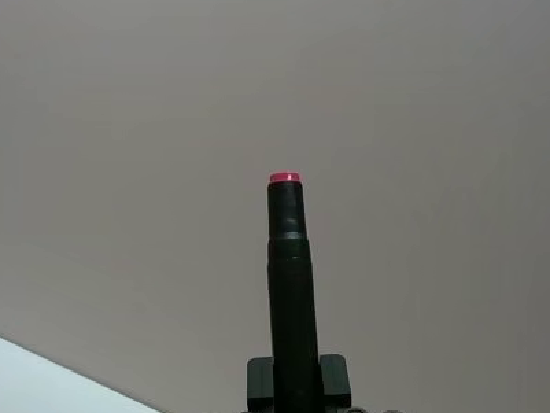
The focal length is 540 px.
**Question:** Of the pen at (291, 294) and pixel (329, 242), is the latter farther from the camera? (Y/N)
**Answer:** Y

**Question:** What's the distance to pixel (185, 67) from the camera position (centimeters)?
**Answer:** around 47.6 cm

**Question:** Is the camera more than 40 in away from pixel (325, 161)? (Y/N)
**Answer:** N

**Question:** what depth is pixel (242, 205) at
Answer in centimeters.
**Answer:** around 47.0 cm

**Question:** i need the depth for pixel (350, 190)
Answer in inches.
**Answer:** around 16.9 in

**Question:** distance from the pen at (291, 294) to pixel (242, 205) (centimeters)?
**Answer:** around 31.2 cm

